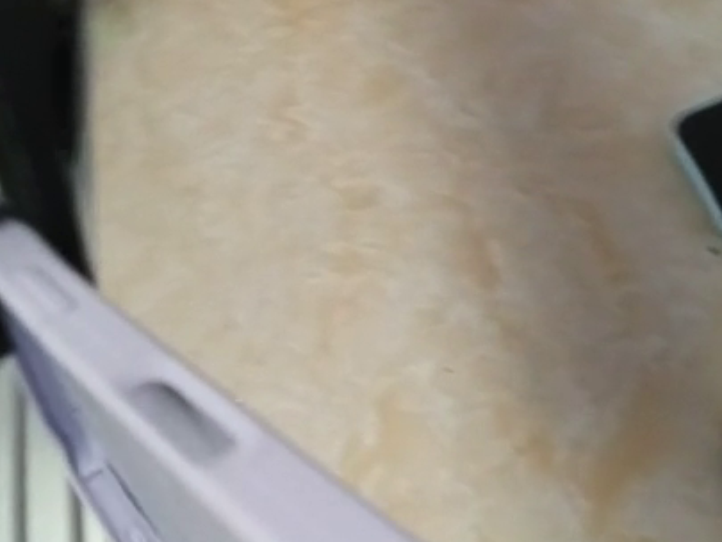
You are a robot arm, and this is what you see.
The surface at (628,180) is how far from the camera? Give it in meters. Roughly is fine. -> 0.39 m
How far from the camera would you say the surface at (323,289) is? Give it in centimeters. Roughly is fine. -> 41 cm
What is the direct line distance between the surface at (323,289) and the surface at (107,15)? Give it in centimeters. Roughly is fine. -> 29 cm
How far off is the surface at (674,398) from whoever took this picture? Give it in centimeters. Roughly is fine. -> 33 cm
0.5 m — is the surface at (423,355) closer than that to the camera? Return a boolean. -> true
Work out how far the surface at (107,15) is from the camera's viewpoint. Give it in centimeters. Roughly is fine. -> 58 cm
